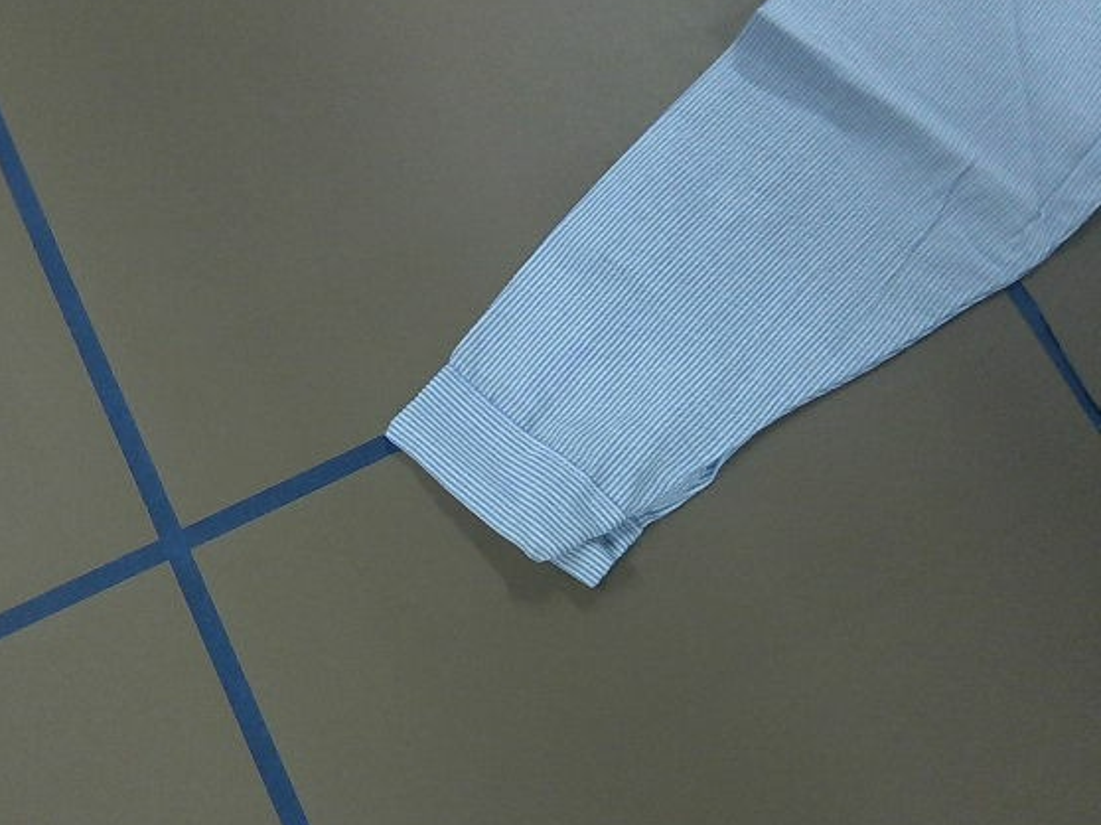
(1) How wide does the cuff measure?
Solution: 4 cm
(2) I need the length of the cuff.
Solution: 11 cm
